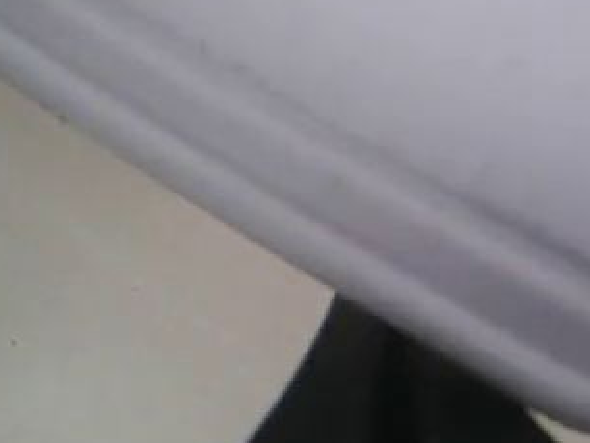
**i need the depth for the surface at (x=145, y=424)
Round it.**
Approx. 8 inches.

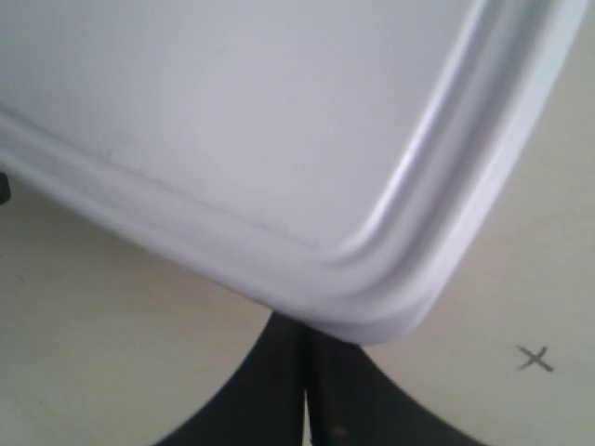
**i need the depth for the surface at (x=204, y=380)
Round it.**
Approx. 7 inches.

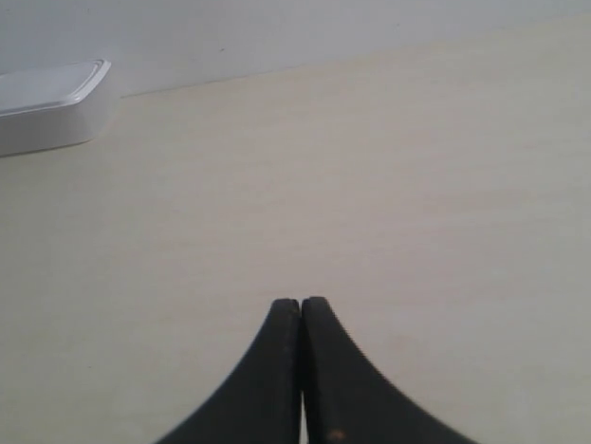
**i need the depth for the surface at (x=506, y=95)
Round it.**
Approx. 20 inches.

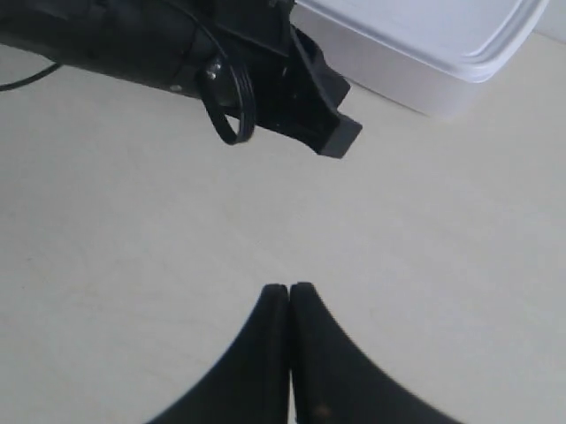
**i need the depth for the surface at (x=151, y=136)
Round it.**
Approx. 13 inches.

